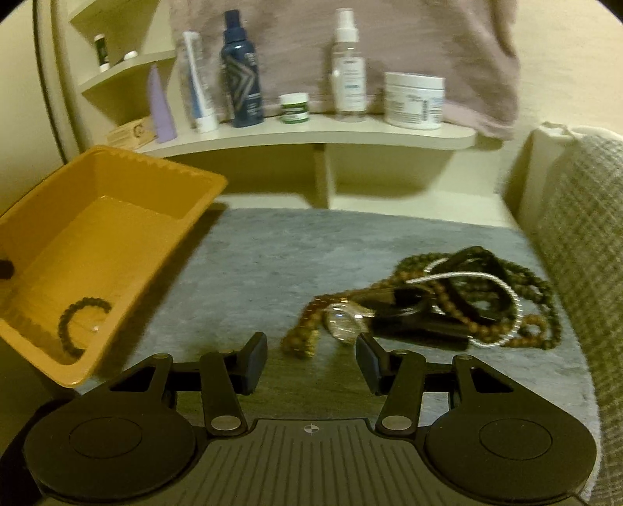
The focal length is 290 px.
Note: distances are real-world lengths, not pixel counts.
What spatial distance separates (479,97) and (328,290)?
27.9 cm

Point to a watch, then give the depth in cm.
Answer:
(344, 324), 18.3 cm

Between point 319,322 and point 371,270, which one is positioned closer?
point 319,322

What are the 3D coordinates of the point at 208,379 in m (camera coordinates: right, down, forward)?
(-0.028, 0.031, 0.074)

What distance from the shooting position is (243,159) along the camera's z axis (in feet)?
1.26

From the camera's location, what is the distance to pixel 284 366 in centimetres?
18.1

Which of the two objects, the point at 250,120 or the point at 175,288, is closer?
the point at 175,288

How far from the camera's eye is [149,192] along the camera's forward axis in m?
0.31

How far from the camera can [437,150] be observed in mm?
321

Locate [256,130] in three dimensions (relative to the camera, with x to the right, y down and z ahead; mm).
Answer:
(-57, -151, 288)

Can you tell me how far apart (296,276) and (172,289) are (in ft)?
0.38

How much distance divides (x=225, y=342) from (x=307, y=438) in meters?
0.16

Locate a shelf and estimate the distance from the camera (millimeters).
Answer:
(311,134), 261 millimeters

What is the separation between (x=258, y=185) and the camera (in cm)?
39.9

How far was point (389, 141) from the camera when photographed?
0.807 ft

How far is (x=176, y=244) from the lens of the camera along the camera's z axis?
0.22 meters

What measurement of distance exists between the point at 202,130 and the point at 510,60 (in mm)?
383

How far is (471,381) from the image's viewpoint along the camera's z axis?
6.9 centimetres

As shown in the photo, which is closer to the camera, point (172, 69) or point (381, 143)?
point (381, 143)
